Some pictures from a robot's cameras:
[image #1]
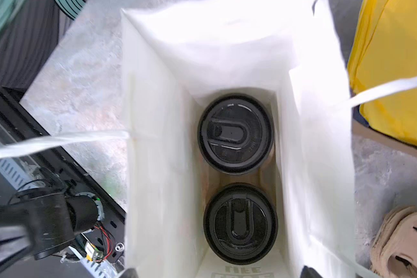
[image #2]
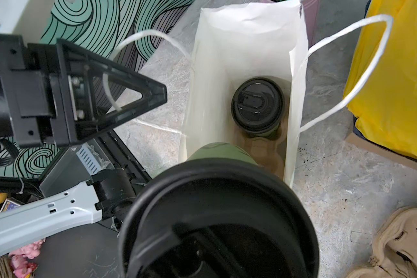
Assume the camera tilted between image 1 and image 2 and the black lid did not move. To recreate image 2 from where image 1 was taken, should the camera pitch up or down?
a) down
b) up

a

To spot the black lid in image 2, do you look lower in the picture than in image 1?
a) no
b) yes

a

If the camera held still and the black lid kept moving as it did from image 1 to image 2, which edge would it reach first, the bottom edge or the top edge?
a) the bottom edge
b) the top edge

b

